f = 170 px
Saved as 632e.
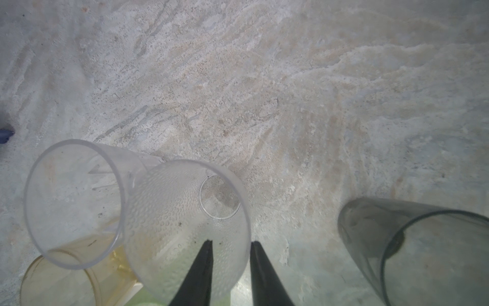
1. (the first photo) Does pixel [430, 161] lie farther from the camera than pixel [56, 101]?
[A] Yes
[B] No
[B]
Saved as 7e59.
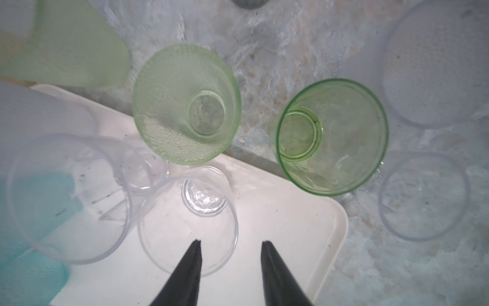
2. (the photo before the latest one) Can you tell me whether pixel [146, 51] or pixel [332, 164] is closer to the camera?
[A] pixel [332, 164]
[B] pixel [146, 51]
[A]
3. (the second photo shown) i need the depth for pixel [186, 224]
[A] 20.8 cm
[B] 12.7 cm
[A]
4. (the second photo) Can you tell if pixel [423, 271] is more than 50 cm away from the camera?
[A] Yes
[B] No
[B]
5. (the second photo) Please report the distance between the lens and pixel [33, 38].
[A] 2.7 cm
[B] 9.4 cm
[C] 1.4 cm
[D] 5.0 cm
[B]
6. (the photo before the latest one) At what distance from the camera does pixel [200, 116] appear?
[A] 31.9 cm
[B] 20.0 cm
[B]
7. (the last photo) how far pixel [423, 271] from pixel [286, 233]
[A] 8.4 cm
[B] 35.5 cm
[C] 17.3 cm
[C]
